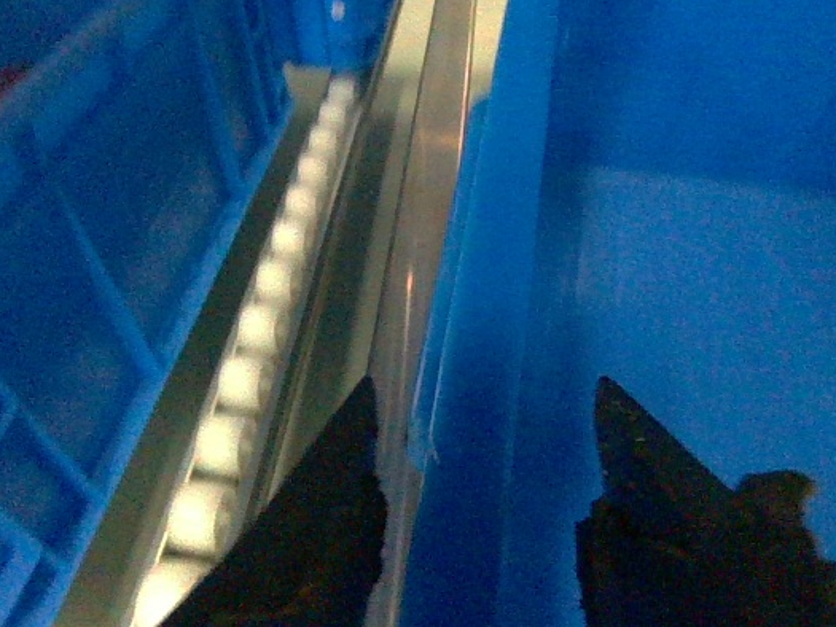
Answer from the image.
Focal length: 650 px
Q1. Tell me how far the end effector's fingertips are from the blue crate at (695, 220). (Unit: cm) A rough figure will do.
A1. 28

